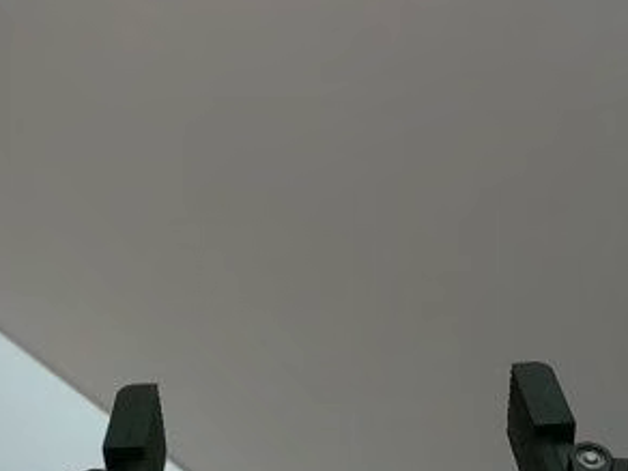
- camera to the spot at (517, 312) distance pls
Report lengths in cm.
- The depth is 41.3 centimetres.
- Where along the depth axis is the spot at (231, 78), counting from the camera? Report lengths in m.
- About 0.503 metres.
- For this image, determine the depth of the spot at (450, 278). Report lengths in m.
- Around 0.433 metres.
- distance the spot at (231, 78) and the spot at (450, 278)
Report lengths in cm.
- I'd say 18.0 centimetres.
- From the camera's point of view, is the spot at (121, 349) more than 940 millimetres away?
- no
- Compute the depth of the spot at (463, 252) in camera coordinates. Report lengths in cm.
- The depth is 42.4 centimetres.
